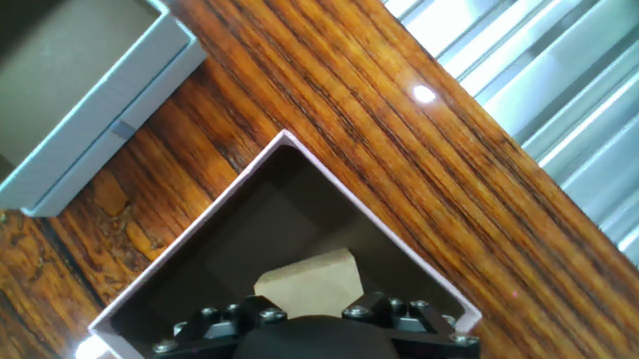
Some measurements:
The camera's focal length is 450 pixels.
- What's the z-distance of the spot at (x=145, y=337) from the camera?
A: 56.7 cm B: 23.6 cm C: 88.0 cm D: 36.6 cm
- D
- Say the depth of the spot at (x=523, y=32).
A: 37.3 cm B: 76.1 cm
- A
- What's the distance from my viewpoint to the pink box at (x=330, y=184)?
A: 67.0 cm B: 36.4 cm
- B
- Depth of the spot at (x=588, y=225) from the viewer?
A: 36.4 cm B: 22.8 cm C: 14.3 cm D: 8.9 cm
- A
